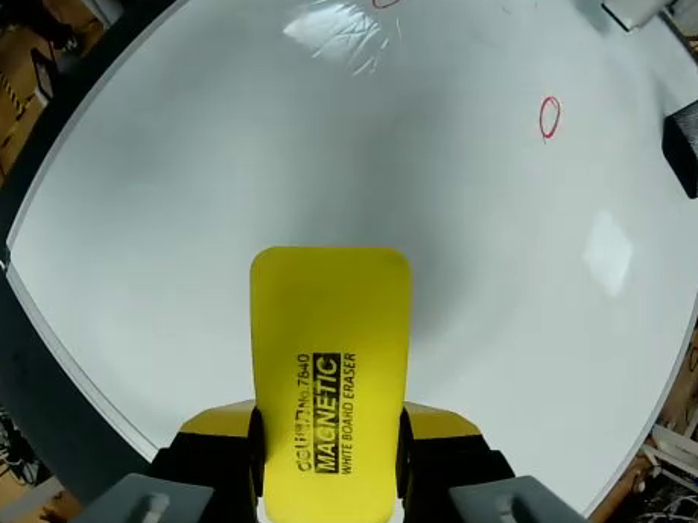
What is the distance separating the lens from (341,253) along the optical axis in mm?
89

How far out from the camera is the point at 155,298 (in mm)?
168

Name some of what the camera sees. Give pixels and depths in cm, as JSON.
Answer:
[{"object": "whiteboard", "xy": [218, 169], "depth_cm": 17.4}, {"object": "eraser", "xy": [326, 388], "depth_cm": 8.6}]

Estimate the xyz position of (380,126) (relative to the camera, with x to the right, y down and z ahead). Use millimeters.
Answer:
(20, -80, 178)

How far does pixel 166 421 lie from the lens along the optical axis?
0.533ft

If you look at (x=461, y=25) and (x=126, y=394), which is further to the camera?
(x=461, y=25)

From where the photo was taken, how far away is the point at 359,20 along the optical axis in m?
0.18

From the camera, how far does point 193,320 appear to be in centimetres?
16.8

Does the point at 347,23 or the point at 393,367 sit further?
the point at 347,23

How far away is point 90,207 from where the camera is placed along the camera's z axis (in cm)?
17.1

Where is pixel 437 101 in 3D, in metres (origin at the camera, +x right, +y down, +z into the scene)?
(0.057, -0.102, 0.180)

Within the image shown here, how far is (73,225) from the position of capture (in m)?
0.17

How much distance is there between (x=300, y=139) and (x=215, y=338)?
125 mm

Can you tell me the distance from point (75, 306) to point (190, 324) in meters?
0.10

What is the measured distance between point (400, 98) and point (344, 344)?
159 millimetres

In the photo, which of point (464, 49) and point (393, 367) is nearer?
point (393, 367)

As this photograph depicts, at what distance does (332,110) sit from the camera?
17.8 cm

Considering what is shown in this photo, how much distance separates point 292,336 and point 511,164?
17.2 centimetres
